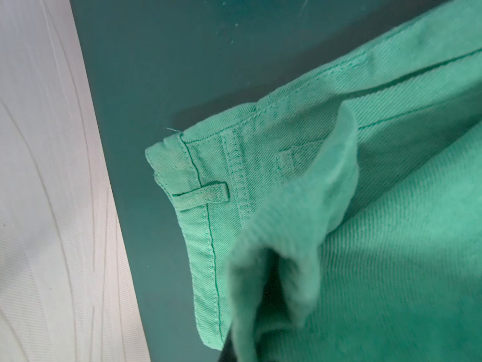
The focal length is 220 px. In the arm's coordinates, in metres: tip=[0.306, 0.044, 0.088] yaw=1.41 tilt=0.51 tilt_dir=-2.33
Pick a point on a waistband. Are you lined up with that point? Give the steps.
Waistband: pixel (202, 215)
Where the gripper would land: (305, 244)
Gap right in the picture ≈ -0.076 m
Gap up in the picture ≈ 0.018 m
Picture right, in the arm's axes = (cos(yaw), sin(yaw)) = (cos(1.41), sin(1.41)) = (0.160, 0.987)
Picture up, in the arm's axes = (-sin(yaw), cos(yaw)) = (-0.987, 0.160)
Move = gap right × picture right + gap up × picture up = -0.076 × (0.160, 0.987) + 0.018 × (-0.987, 0.160) = (-0.030, -0.072) m
Target = tip + move = (0.306, 0.044) + (-0.030, -0.072) = (0.276, -0.028) m
Length of the move = √((-0.030)² + (-0.072)²) = 0.078 m
Lined up (within 0.02 m)? 0.078 ≥ 0.02, so no
